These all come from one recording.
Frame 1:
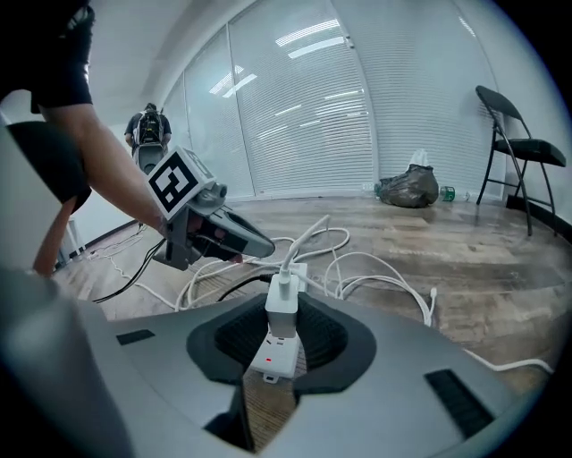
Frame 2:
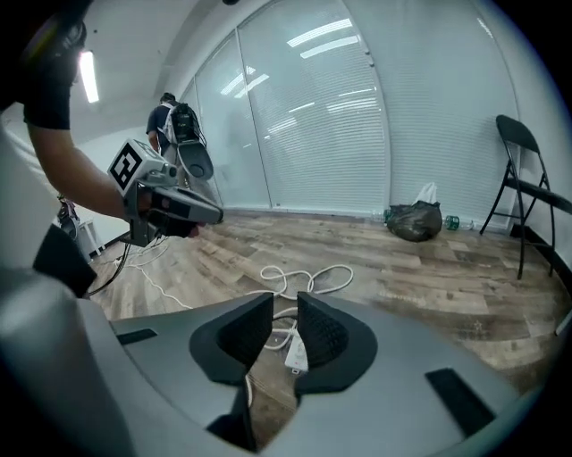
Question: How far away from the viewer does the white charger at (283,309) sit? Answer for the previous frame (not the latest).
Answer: 3.6 inches.

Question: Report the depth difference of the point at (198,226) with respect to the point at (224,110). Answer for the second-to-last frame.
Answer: -39.0 inches.

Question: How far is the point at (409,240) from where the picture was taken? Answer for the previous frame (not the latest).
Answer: 12.1 inches.

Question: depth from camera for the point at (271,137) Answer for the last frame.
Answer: 44.5 inches.

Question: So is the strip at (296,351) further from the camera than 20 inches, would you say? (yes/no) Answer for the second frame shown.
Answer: No.

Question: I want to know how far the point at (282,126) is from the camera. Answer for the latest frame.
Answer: 40.5 inches.

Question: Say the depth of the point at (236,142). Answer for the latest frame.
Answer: 55.4 inches.

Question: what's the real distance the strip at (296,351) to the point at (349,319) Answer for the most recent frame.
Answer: 13.8 inches.

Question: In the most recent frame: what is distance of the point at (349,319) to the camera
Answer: 2.4 inches.

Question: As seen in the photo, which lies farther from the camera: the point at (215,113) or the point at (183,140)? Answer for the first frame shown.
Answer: The point at (183,140).

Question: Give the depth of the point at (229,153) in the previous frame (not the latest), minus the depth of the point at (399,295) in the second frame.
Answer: 39.7 inches.

